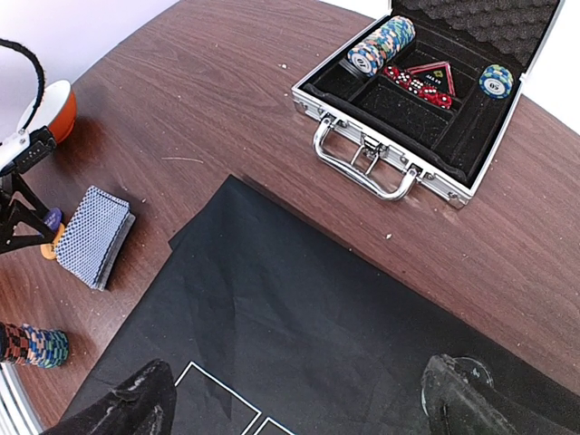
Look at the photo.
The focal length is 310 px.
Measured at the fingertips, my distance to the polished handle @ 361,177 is 21.4 centimetres.
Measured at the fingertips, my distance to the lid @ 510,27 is 39.2 centimetres.
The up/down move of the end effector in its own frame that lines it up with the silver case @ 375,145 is 3.9 centimetres up.
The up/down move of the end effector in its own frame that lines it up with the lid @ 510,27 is 18.5 centimetres up.
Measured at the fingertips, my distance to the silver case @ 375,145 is 22.0 centimetres.
